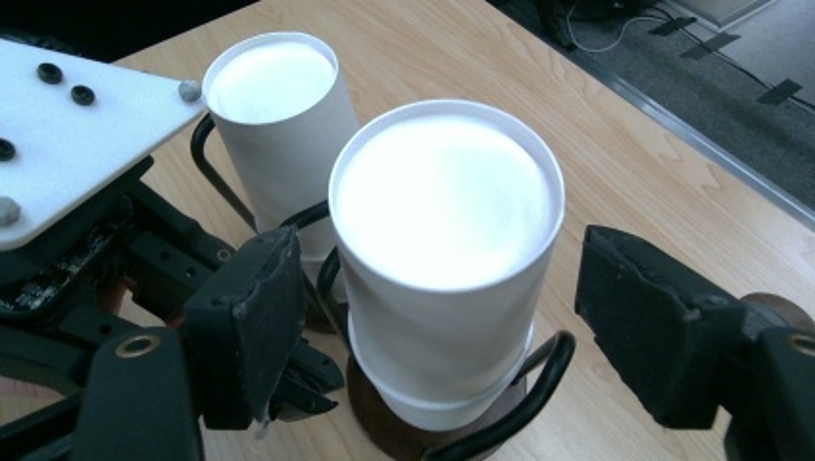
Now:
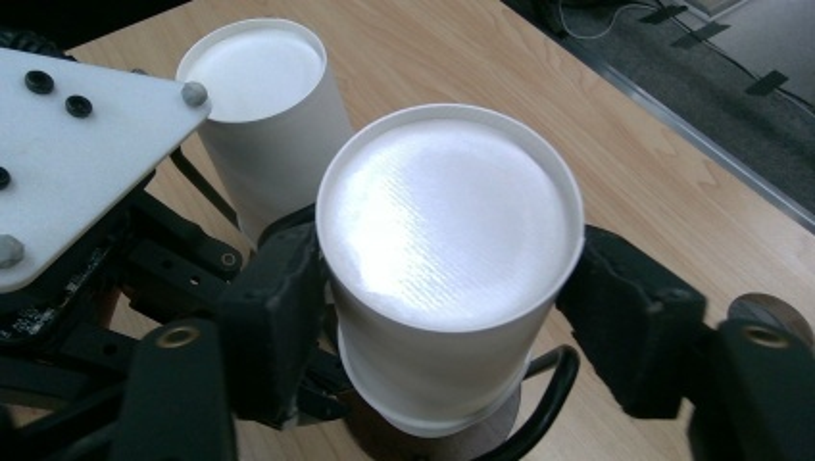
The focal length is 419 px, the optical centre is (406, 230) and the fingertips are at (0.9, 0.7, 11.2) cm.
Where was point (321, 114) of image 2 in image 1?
[333, 119]
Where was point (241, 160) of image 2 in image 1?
[256, 161]
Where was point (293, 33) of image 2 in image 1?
[307, 45]
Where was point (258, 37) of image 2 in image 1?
[274, 50]
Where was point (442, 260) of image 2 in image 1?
[438, 235]
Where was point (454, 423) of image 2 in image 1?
[457, 405]
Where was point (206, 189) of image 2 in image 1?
[227, 192]
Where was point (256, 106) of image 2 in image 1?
[272, 110]
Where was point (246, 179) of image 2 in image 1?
[261, 180]
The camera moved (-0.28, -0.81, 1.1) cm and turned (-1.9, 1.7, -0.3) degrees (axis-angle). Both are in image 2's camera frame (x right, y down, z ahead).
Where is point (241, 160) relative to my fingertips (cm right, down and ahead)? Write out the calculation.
In image 1: (256, 161)
Lens distortion: small
Corrected for the turn = (256, 161) rotated by (1.9, -1.7, 0.3) degrees = (241, 145)
Disparity in y = 145 - 160 = -15 px
Pixels from centre = 145 - 230 = -85 px
Depth = (focal length * move down - pixels from centre * move ahead) / disparity = (419 * (-0.81) - (-85) * 1.1) / (-15) = (-339.39 - (-93.5)) / (-15) = -245.89 / (-15) = 16.4 cm
Right of the camera = (x - centre x) * depth / focal length = (241 - 406) * 16.4 / 419 = -6.5 cm
Down from the camera = (y - centre y) * depth / focal length = (160 - 230) * 16.4 / 419 = -2.7 cm
Offset = (right, down, depth) - fingertips = (-6.5, -2.7, 16.4) - (0.9, 0.7, 11.2) = (-7.4, -3.4, 5.2) cm
Between the fingers? no
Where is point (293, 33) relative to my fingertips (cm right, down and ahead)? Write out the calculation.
In image 1: (307, 45)
Lens distortion: small
Corrected for the turn = (307, 45) rotated by (1.9, -1.7, 0.3) degrees = (293, 26)
Disparity in y = 26 - 33 = -7 px, too small to triangulate
Depth by eye: about 16.2 cm
Right of the camera = (x - centre x) * depth / focal length = (293 - 406) * 16.2 / 419 = -4.4 cm
Down from the camera = (y - centre y) * depth / focal length = (33 - 230) * 16.2 / 419 = -7.6 cm
Offset = (right, down, depth) - fingertips = (-4.4, -7.6, 16.2) - (0.9, 0.7, 11.2) = (-5.3, -8.3, 5.0) cm
Between the fingers? no
